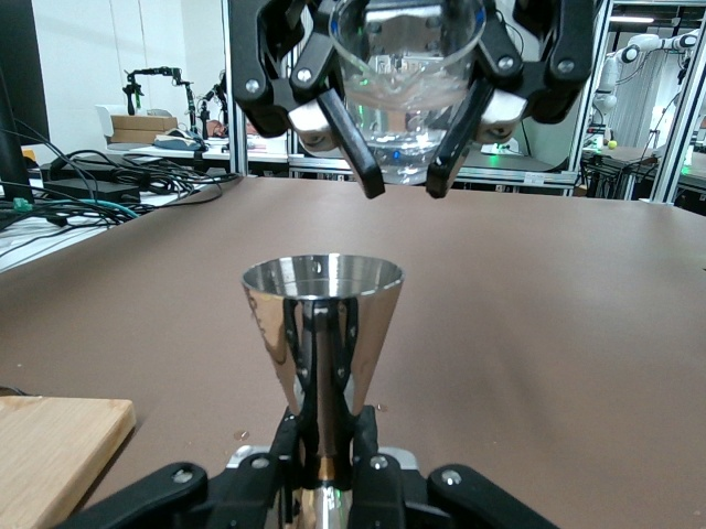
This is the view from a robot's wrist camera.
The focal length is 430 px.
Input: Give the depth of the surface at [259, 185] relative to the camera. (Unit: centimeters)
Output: ~114.6 cm.
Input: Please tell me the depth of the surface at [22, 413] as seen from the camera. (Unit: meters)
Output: ~0.258 m.
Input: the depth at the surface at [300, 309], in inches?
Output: ~4.2 in.
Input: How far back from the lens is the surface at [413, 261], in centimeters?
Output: ~61.2 cm.
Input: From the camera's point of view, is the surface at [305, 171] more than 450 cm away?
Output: Nope.
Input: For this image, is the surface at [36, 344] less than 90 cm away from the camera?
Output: Yep.
